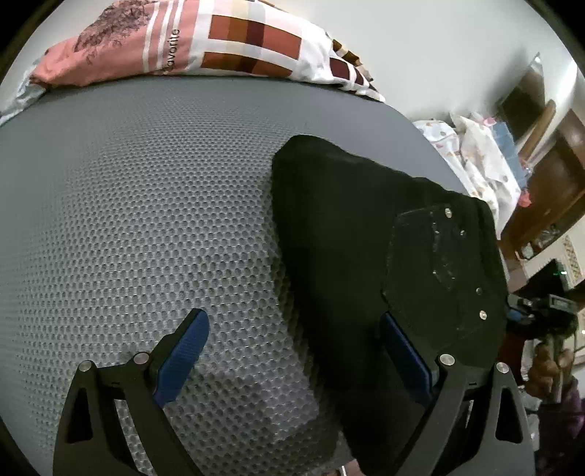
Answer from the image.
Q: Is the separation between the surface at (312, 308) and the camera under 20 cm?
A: yes
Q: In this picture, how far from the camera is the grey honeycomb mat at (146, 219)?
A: It's 13.0 cm away.
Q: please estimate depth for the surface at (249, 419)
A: I'd say 9.4 cm.
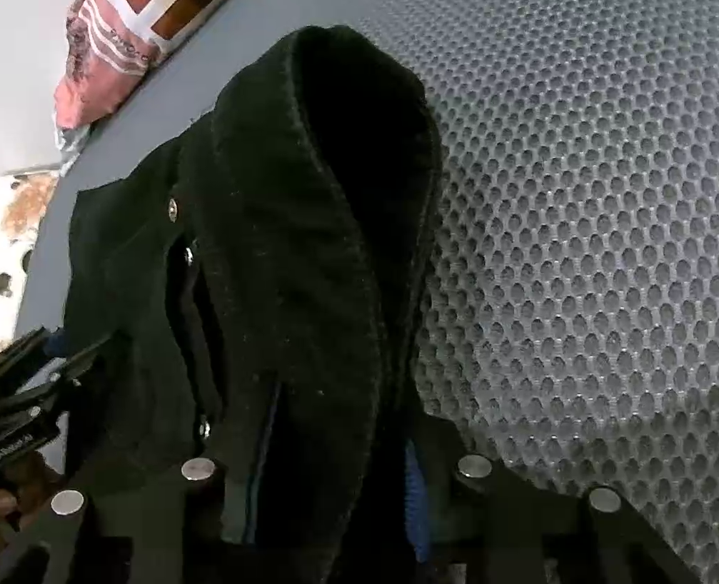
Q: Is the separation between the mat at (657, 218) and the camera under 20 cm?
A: yes
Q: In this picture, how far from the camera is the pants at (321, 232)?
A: It's 10.3 cm away.
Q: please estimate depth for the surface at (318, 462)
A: I'd say 9.7 cm.
